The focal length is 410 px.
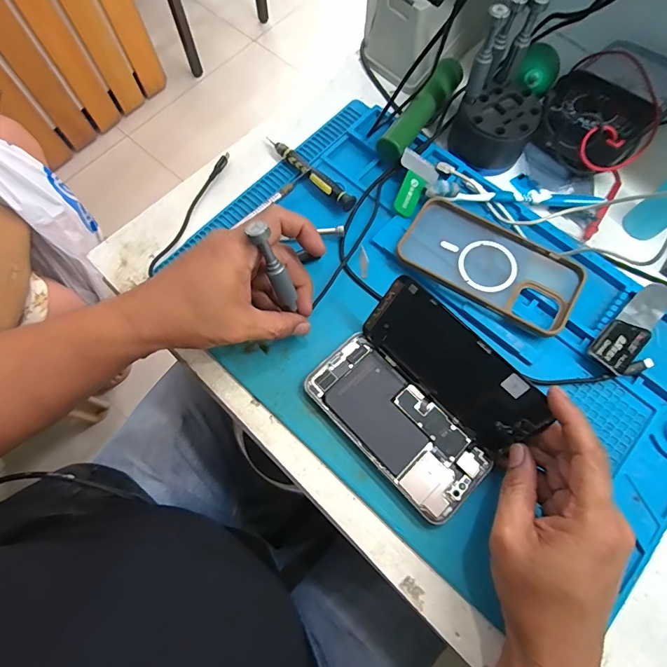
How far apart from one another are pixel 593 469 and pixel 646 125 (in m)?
0.358

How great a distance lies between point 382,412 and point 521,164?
1.038 feet

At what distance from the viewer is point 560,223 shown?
16.90 inches

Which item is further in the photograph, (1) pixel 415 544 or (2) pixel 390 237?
(2) pixel 390 237

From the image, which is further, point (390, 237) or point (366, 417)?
point (390, 237)

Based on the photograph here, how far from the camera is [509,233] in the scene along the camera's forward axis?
405 mm

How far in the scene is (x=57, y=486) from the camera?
43.8 centimetres

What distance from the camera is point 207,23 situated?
1603 mm

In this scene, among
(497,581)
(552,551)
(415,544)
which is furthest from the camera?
(415,544)

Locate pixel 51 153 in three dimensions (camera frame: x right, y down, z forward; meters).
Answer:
(-0.932, -0.594, 1.355)

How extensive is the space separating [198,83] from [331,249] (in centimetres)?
140.9

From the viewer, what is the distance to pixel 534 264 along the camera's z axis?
1.283ft

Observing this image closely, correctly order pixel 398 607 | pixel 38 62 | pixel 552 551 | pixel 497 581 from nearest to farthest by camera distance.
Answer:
pixel 552 551 < pixel 497 581 < pixel 398 607 < pixel 38 62

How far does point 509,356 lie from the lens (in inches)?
14.74

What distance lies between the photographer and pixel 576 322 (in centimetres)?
38.4

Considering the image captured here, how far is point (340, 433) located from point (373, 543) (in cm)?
8.9

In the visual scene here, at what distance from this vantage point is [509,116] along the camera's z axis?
40.2 cm

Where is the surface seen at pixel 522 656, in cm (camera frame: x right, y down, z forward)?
(11.8, 20.2, 25.7)

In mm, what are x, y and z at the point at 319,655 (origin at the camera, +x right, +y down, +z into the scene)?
(-15, 341, 434)

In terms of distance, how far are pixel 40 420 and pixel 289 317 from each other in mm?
207

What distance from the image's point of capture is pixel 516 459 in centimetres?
30.6

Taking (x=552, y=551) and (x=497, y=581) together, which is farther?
(x=497, y=581)

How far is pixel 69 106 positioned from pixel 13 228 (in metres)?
0.949
